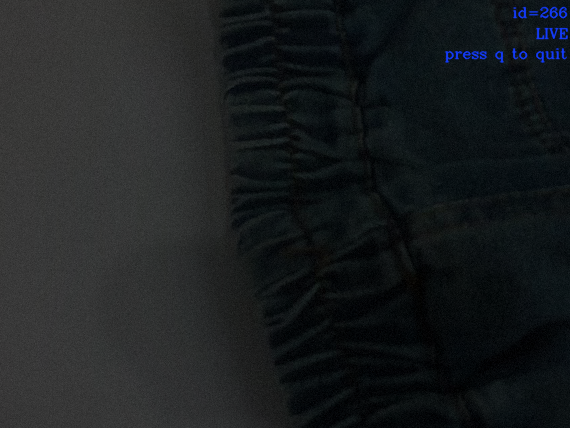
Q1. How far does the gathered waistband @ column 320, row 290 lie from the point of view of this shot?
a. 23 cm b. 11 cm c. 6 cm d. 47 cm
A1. a

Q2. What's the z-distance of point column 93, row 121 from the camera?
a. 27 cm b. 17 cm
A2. a

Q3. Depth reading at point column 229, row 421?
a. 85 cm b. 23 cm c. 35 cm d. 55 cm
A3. b

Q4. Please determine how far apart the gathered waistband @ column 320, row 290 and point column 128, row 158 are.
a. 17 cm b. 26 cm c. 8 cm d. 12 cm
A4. c

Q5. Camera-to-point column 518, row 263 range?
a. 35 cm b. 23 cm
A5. b

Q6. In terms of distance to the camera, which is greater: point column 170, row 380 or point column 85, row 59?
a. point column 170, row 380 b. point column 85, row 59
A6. b

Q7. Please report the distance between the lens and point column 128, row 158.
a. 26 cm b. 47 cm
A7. a

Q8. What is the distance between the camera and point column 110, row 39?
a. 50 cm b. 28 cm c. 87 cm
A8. b

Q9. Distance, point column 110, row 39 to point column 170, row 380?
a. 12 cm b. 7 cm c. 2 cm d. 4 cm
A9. a

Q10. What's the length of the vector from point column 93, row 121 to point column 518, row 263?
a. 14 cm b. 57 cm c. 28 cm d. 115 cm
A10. a

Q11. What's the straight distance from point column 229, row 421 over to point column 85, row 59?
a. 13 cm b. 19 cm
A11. a

